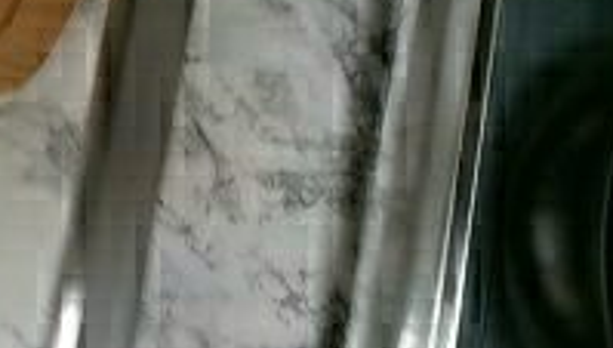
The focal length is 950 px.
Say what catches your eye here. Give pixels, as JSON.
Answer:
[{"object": "steel bar", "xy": [112, 220]}]

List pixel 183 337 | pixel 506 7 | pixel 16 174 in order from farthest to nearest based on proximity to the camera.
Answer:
pixel 506 7, pixel 183 337, pixel 16 174

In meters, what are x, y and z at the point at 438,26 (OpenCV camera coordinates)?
(0.047, -0.053, 0.345)

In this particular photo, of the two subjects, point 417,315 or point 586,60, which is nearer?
point 417,315

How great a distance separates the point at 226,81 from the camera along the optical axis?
335 mm

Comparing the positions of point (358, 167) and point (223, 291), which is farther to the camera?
point (358, 167)

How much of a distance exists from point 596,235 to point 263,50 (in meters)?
0.127

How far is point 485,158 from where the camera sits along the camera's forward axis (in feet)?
1.107

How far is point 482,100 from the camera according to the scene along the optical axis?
0.333 m

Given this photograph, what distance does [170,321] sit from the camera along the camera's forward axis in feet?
1.057

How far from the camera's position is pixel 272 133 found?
0.346 metres

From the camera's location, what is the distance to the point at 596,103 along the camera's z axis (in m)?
0.318

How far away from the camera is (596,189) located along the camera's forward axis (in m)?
0.298

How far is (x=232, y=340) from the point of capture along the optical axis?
1.101 ft

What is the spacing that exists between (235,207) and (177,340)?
0.164ft

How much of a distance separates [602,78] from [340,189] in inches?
3.89

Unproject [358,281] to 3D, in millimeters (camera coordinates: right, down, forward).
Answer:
(19, 39, 352)

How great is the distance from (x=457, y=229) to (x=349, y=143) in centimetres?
5.9
